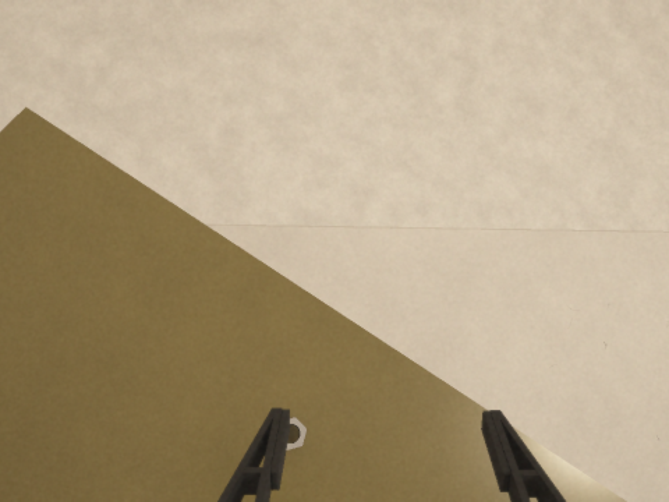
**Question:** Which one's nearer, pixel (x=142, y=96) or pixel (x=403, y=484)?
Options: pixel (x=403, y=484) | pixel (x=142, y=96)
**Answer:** pixel (x=403, y=484)

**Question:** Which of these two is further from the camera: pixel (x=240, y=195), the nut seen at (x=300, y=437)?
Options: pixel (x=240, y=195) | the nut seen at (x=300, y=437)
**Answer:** pixel (x=240, y=195)

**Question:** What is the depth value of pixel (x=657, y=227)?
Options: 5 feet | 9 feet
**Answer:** 5 feet

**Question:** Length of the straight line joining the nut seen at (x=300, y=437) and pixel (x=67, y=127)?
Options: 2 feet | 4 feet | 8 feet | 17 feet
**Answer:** 4 feet

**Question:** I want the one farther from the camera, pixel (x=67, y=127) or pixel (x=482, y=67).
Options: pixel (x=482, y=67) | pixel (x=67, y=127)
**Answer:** pixel (x=482, y=67)

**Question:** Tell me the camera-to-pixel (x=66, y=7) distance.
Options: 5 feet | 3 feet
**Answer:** 5 feet

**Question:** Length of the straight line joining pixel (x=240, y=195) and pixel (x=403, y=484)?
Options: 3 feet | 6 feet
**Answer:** 3 feet

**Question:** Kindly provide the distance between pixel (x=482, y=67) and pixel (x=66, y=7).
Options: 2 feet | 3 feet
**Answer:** 3 feet

